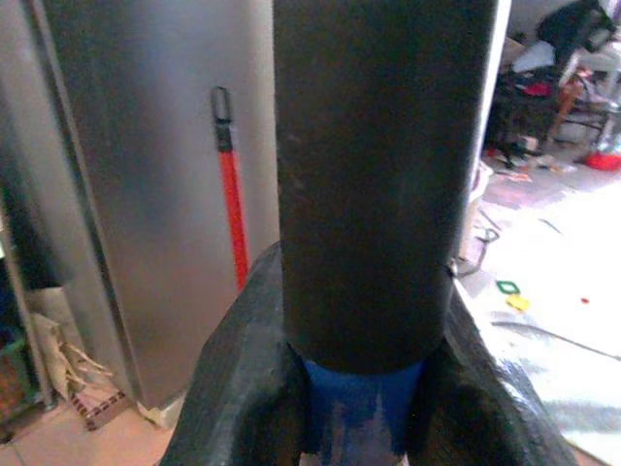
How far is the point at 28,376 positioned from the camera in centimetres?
89.1

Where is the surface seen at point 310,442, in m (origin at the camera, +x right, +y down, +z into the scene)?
(0.000, 0.036, 0.066)

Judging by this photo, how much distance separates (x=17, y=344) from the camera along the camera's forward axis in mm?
832

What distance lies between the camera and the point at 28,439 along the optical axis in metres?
0.906

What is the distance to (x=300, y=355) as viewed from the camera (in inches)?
2.37

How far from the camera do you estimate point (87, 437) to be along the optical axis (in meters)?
0.912

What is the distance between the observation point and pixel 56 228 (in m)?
0.805

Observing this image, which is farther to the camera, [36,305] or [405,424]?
[36,305]

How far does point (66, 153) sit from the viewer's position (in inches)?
24.39

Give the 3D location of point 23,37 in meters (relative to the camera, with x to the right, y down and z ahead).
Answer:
(-0.404, -0.272, 0.555)

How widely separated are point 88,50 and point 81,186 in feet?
0.696

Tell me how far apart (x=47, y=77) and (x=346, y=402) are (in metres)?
0.678

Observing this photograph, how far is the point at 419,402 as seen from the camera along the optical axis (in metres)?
0.064

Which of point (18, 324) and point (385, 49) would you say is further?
point (18, 324)

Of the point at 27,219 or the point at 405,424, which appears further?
the point at 27,219

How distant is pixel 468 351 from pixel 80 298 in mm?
984
